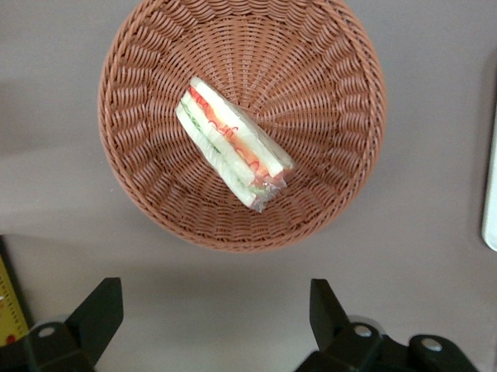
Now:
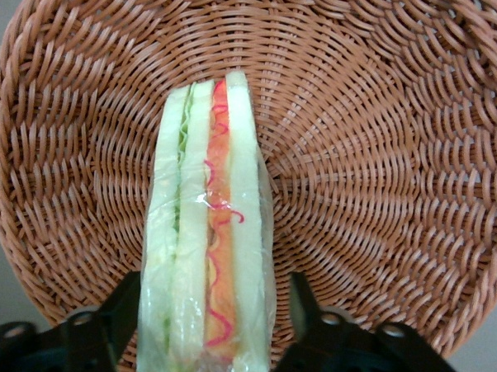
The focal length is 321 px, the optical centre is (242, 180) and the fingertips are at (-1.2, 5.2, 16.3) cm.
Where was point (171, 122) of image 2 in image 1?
[185, 120]
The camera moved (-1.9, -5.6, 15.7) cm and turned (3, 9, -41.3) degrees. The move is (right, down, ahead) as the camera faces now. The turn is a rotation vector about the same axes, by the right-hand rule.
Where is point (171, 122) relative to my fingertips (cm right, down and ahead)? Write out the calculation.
In image 1: (185, 120)
Lens distortion: small
With the camera's turn undone = (185, 120) rotated by (-3, -9, 41.3) degrees = (186, 94)
Parallax in y = 94 - 122 = -28 px
Pixels from centre = 94 - 180 = -86 px
Depth = (focal length · move down - pixels from centre · move ahead) / parallax = (321 · (-5.6) - (-86) · 15.7) / (-28) = (-1797.6 - (-1350.2)) / (-28) = -447.4 / (-28) = 16.0 cm
Right of the camera = (x - centre x) · depth / focal length = (171 - 242) · 16.0 / 321 = -3.5 cm
Down from the camera = (y - centre y) · depth / focal length = (122 - 180) · 16.0 / 321 = -2.9 cm
From the fingertips = (right, down, depth) - fingertips = (-3.5, -2.9, 16.0) - (-1.2, 5.2, 16.3) = (-2.3, -8.1, -0.3) cm
Between the fingers? no
